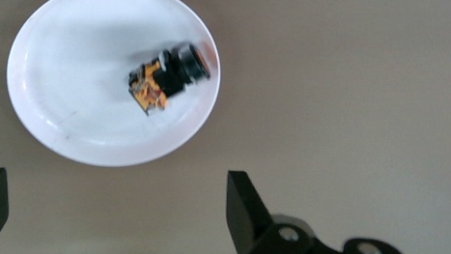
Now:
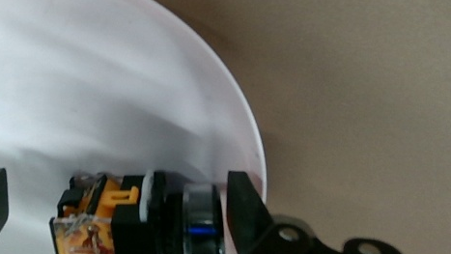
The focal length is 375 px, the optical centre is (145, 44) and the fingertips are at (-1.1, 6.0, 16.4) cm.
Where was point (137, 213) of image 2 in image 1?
[161, 69]
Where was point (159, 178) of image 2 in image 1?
[166, 53]
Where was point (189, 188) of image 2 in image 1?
[180, 51]
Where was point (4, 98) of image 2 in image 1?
[82, 53]
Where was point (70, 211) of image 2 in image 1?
[135, 83]
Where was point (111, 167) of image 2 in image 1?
[144, 60]
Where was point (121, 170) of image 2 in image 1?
[148, 58]
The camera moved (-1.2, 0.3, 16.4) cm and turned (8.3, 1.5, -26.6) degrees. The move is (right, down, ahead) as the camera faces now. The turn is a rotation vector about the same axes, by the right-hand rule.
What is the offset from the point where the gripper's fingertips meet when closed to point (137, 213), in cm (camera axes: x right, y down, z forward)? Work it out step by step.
In image 1: (161, 69)
Lens distortion: small
With the camera's turn undone = (161, 69) rotated by (-8.3, -1.5, 26.6) degrees = (126, 125)
Parallax in y = 125 - 213 = -88 px
Pixels from centre = 125 - 44 = 81 px
Depth = (focal length * move down - pixels from centre * move ahead) / parallax = (375 * 0.3 - 81 * 16.4) / (-88) = (112.5 - 1328.4) / (-88) = -1215.9 / (-88) = 13.8 cm
Right of the camera = (x - centre x) * depth / focal length = (137 - 145) * 13.8 / 375 = -0.3 cm
Down from the camera = (y - centre y) * depth / focal length = (213 - 44) * 13.8 / 375 = 6.2 cm
Offset = (right, down, depth) - fingertips = (-0.3, 6.2, 13.8) - (-1.1, 6.0, 16.4) = (0.8, 0.2, -2.6) cm
Between the fingers? maybe
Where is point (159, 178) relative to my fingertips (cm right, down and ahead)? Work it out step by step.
In image 1: (166, 53)
Lens distortion: small
With the camera's turn undone = (166, 53) rotated by (-8.3, -1.5, 26.6) degrees = (138, 112)
Parallax in y = 112 - 178 = -66 px
Pixels from centre = 112 - 44 = 68 px
Depth = (focal length * move down - pixels from centre * move ahead) / parallax = (375 * 0.3 - 68 * 16.4) / (-66) = (112.5 - 1115.2) / (-66) = -1002.7 / (-66) = 15.2 cm
Right of the camera = (x - centre x) * depth / focal length = (159 - 145) * 15.2 / 375 = 0.6 cm
Down from the camera = (y - centre y) * depth / focal length = (178 - 44) * 15.2 / 375 = 5.4 cm
Offset = (right, down, depth) - fingertips = (0.6, 5.4, 15.2) - (-1.1, 6.0, 16.4) = (1.7, -0.6, -1.2) cm
Between the fingers? yes
